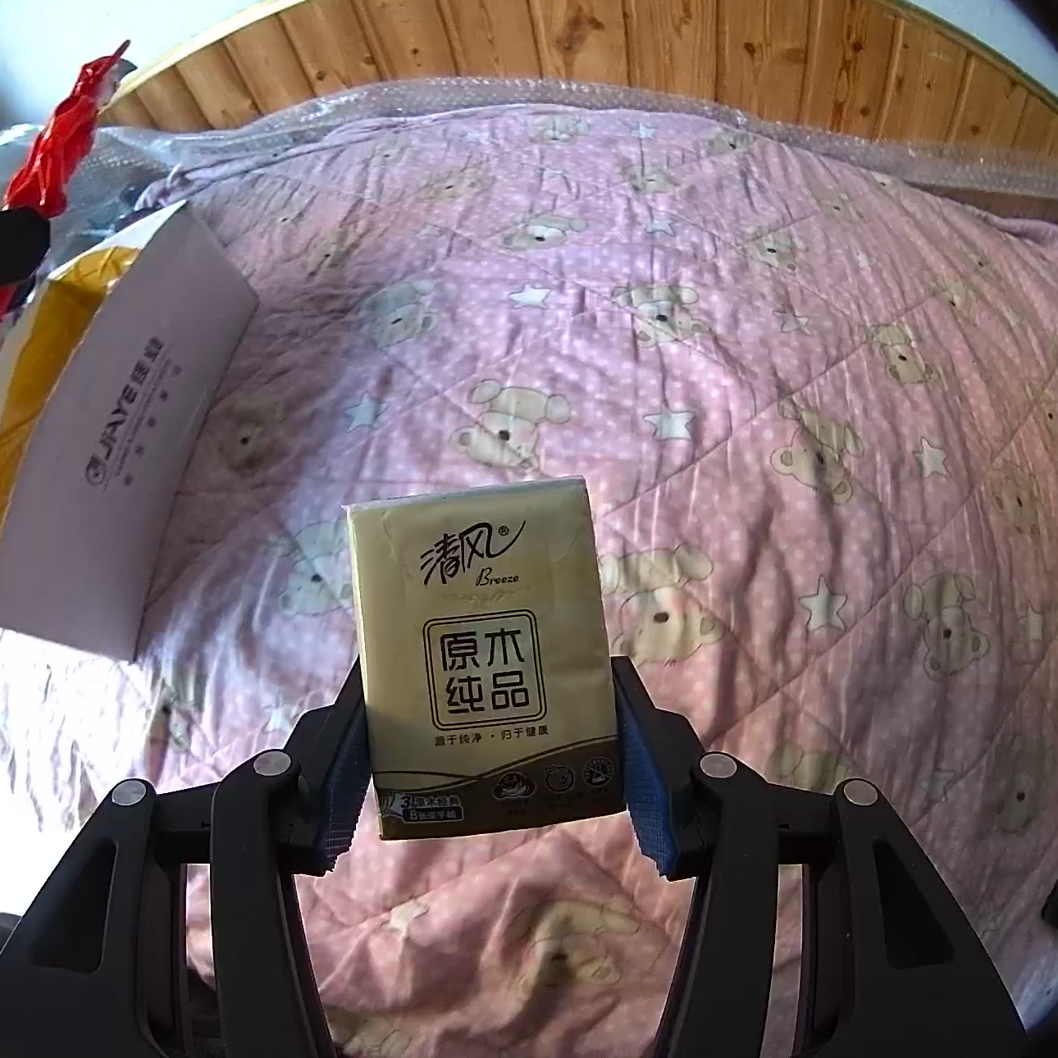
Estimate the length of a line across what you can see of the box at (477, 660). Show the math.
True size ≈ 5.1 cm
Opposite edges: (362, 673), (607, 646)
Size in pixels = √((607 − 362)² + (673 − 646)²) = 246 px
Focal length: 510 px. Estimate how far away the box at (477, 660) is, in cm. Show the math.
Distance from the camera = focal length × true size ÷ size in pixels = 510 × 5.1 ÷ 246 = 10.6 cm
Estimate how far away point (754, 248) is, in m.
0.29
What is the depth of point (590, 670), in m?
0.10
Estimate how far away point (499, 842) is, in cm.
19.9
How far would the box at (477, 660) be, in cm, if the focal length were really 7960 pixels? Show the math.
Distance from the camera = focal length × true size ÷ size in pixels = 7960 × 5.1 ÷ 246 = 165.0 cm
